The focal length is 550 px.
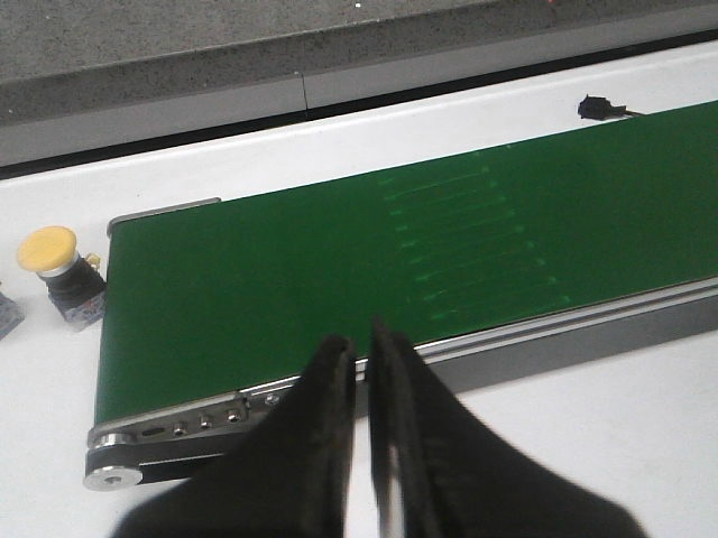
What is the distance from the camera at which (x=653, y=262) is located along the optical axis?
1.097ft

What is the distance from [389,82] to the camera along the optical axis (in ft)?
1.837

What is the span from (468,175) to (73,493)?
32.6cm

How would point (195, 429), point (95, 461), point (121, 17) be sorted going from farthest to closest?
point (121, 17) > point (195, 429) > point (95, 461)

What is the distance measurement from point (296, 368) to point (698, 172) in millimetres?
301

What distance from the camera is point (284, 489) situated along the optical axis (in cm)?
6.3

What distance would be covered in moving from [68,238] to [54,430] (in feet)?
0.413

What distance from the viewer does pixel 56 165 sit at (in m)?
0.547

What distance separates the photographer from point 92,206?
0.500 metres

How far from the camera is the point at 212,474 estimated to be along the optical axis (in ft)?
0.217

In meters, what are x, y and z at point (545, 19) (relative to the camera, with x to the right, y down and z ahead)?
(0.180, -0.217, 0.536)

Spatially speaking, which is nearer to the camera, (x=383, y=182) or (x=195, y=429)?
(x=195, y=429)

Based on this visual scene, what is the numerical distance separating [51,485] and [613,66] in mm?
624

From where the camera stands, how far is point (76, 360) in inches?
15.52

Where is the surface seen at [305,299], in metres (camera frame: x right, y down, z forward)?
(-0.033, 0.034, 0.335)

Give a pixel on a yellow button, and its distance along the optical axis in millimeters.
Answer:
[54, 263], 362 millimeters

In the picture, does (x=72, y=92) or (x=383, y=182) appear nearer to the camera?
(x=383, y=182)

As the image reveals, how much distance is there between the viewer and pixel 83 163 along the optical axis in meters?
0.553
